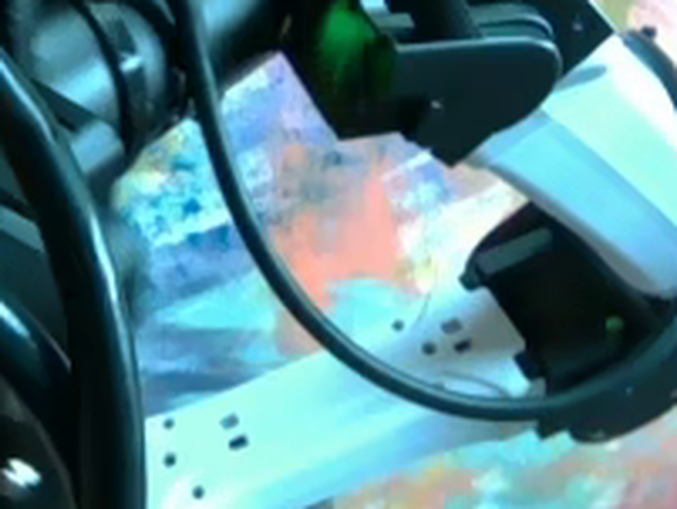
Between the spot at (166, 173) and the spot at (442, 315), the object deeper in the scene is the spot at (166, 173).
The spot at (645, 45) has a depth from the camera of 37.1cm.
Given the spot at (223, 234) and the spot at (79, 257), the farther one from the lens is the spot at (223, 234).
